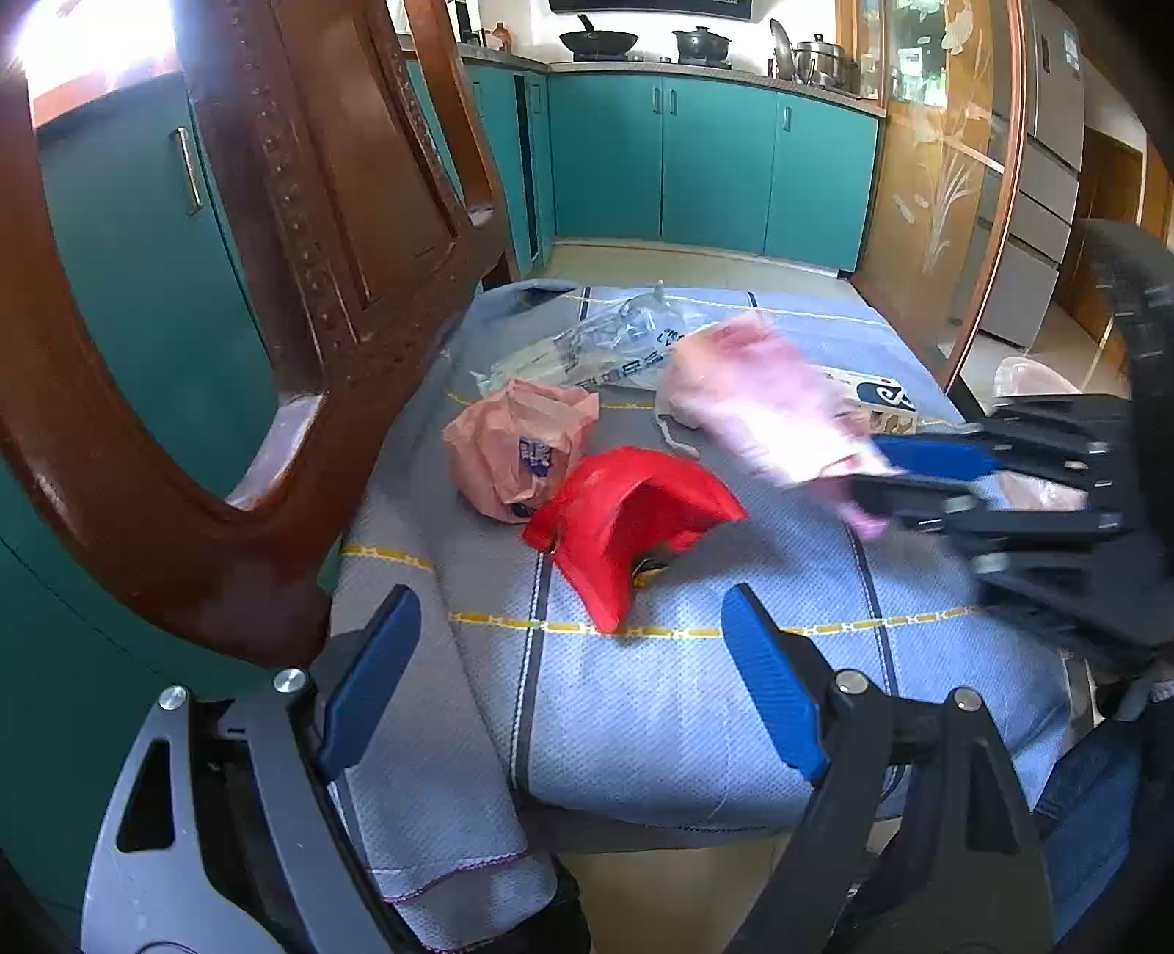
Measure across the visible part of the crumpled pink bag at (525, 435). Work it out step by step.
Physical size: about 8.1 cm
Endpoints: (462, 494), (577, 388)
Size in the image = sqrt((577 - 462)^2 + (494 - 388)^2) = 156 px
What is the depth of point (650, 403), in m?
0.289
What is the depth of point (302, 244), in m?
0.136
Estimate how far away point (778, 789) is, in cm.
13.0
